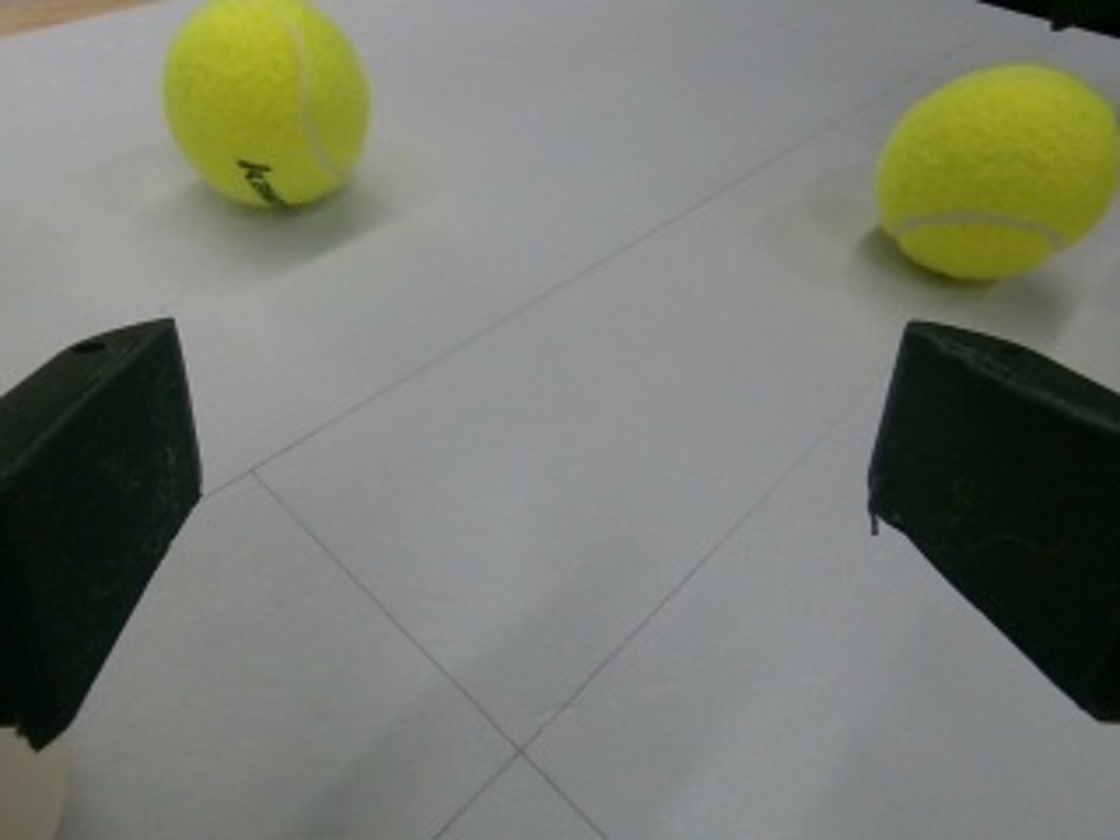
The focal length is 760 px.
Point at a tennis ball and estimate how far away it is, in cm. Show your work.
Location: (1002, 152)
Edge pixels: (999, 68), (999, 278)
Apparent size = 278 - 68 = 210 px
Actual size ≈ 6.4 cm
Distance = focal length × actual size / apparent size = 760 × 6.4 / 210 = 23.2 cm
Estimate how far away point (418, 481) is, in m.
0.185
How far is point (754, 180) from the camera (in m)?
0.306
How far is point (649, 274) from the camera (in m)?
0.253
